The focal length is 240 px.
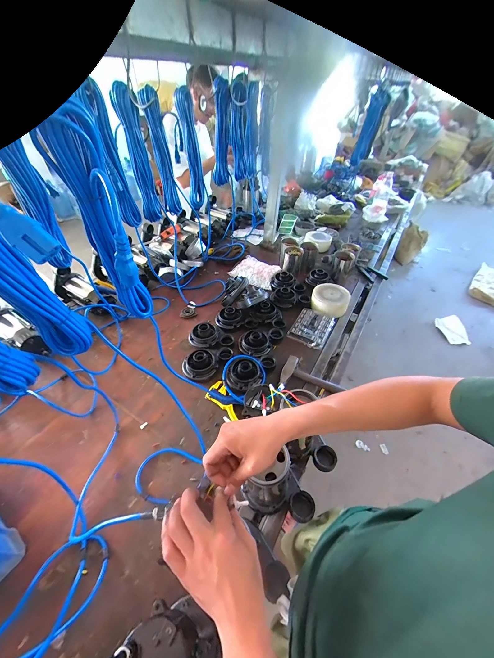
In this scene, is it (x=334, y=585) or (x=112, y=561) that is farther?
(x=112, y=561)

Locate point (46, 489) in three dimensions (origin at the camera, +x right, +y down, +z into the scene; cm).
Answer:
(-48.8, 39.2, 59.3)

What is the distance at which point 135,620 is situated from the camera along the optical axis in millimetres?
444

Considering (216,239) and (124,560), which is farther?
(216,239)

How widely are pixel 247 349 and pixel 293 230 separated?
3.551 feet

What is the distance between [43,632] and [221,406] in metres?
0.516

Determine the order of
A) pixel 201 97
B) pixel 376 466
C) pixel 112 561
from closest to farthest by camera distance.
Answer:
1. pixel 112 561
2. pixel 376 466
3. pixel 201 97

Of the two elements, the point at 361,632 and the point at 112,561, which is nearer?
the point at 361,632

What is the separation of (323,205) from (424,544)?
210.7cm

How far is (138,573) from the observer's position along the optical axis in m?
0.483

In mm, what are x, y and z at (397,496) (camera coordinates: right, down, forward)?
(780, 870, 1263)

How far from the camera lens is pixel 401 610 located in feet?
0.777

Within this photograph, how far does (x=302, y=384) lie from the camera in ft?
2.548

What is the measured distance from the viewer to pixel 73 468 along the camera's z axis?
0.611 metres

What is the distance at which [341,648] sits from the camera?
10.40 inches

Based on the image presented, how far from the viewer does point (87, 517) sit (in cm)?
54.5

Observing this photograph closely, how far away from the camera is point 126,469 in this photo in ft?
2.029

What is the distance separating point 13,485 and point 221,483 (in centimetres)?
60.2

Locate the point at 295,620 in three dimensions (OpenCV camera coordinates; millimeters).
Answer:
(70, 426, 355)

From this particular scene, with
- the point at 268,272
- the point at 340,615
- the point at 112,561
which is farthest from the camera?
the point at 268,272

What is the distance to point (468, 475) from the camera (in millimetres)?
1239

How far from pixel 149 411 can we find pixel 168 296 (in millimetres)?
556

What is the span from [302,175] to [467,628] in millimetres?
2462
